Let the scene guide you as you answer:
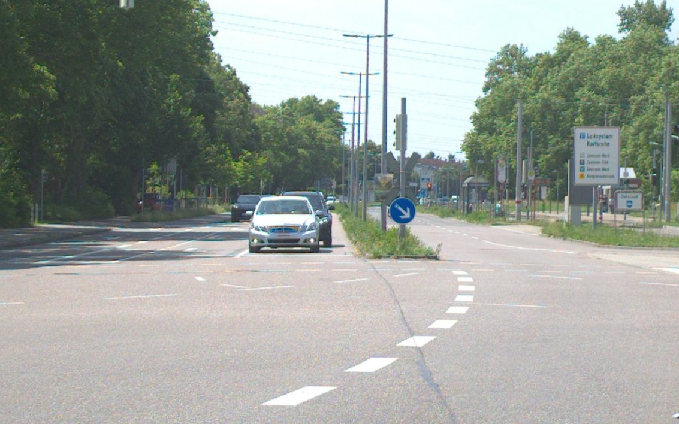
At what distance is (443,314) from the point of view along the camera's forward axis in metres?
25.7

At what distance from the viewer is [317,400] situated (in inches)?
583

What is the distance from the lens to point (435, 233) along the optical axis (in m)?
45.9

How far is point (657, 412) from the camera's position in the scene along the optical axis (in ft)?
46.9

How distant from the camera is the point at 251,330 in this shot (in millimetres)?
22193

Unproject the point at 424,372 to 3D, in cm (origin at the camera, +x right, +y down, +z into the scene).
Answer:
(72, 134, 1725)

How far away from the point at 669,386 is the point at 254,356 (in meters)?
4.22

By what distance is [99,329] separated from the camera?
2209 centimetres

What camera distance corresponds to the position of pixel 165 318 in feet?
79.8

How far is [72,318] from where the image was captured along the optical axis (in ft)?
80.1

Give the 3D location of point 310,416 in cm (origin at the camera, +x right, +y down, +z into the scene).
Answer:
(-19, 134, 1350)

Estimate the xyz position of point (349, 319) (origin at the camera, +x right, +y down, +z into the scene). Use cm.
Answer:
(12, 128, 2448)

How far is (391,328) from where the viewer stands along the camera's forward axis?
22.7 m
